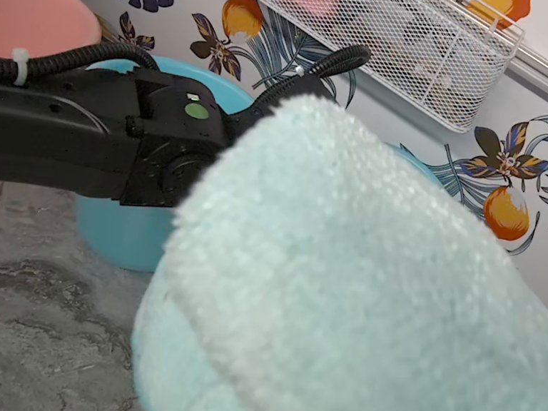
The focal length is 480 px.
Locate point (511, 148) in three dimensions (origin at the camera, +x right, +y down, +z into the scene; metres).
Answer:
(0.336, -0.072, 0.623)

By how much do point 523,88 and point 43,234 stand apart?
630 millimetres

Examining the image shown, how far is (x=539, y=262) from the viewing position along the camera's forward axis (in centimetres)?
67.9

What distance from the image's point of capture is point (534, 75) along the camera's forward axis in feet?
1.754

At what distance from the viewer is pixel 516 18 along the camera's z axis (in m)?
0.537

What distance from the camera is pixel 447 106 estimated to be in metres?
0.522

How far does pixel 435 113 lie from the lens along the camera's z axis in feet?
1.750

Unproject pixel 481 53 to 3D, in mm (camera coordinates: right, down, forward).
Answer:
(239, -164, 505)

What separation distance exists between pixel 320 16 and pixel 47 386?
0.456m

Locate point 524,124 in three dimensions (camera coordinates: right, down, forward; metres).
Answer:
(0.343, -0.101, 0.596)

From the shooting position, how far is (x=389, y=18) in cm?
55.2

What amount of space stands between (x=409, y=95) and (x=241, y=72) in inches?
15.05

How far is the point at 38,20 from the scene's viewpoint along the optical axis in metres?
0.713

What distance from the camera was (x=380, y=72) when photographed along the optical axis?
55.3cm

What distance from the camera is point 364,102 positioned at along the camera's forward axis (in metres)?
0.730
